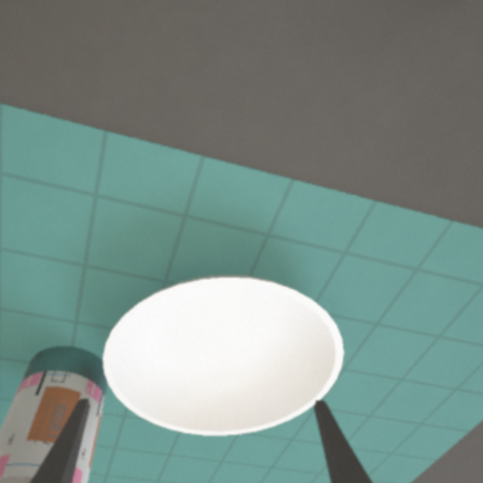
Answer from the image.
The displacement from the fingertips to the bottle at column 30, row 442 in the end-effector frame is 2.7 inches to the left, 2.1 inches down and 0.7 inches forward.
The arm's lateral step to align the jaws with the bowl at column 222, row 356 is 0.4 inches to the right.
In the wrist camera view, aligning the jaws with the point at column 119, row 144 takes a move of 1.2 inches to the left and 2.2 inches up.
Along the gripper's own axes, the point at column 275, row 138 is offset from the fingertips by 1.1 inches to the right, 2.2 inches up and 2.7 inches forward.
